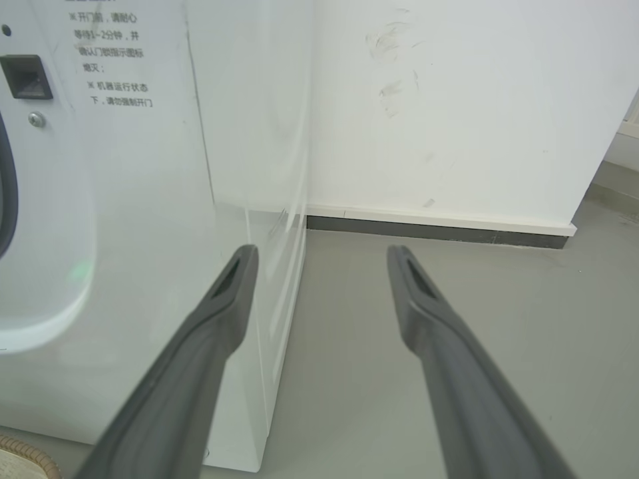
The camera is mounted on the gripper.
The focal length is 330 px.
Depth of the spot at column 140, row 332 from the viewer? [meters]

About 0.255 meters

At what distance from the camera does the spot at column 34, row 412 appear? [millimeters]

About 379 millimeters

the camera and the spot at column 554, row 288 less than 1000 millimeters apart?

Yes

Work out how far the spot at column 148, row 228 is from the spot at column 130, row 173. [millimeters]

About 35 millimeters

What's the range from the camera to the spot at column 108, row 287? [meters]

About 0.225 meters

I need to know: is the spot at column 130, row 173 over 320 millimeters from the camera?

No

